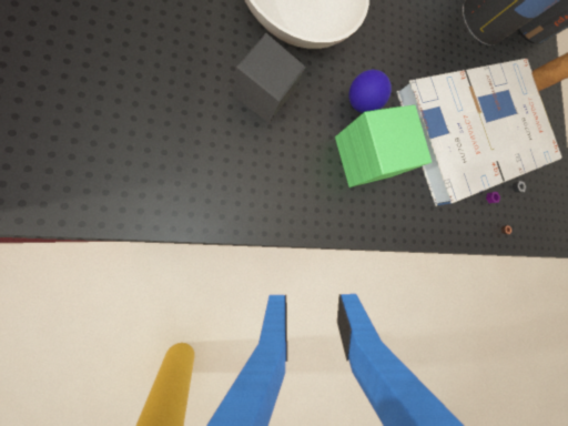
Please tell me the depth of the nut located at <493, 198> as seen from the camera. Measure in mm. 298 millimeters
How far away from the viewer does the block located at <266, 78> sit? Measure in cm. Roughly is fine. 20 centimeters
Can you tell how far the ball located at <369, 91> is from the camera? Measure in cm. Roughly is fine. 23 centimeters
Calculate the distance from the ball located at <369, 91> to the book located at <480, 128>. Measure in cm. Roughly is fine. 16 centimeters
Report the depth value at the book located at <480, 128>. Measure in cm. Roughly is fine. 29 centimeters
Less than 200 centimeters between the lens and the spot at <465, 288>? yep
